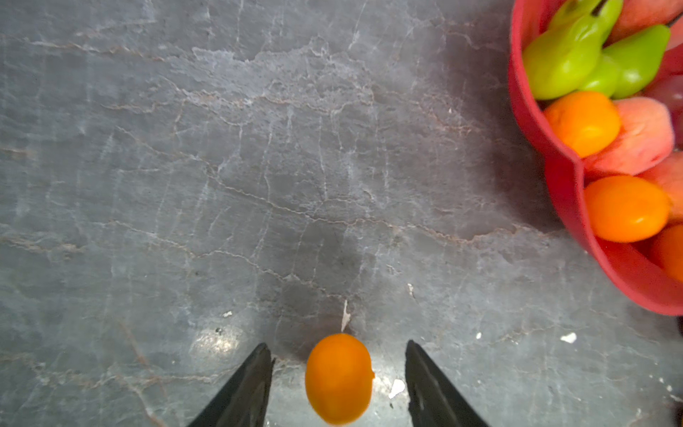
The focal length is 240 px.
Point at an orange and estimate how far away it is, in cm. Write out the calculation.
Position in the image: (338, 379)
Opposite edges: (305, 374), (372, 383)
Size in pixels = √((372 − 305)² + (383 − 374)²) = 68 px
Real size ≈ 2.9 cm
Depth = focal length × real size / size in pixels = 240 × 2.9 / 68 = 10.2 cm
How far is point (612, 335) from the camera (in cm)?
15.6
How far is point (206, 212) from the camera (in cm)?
12.0
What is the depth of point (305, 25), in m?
0.132
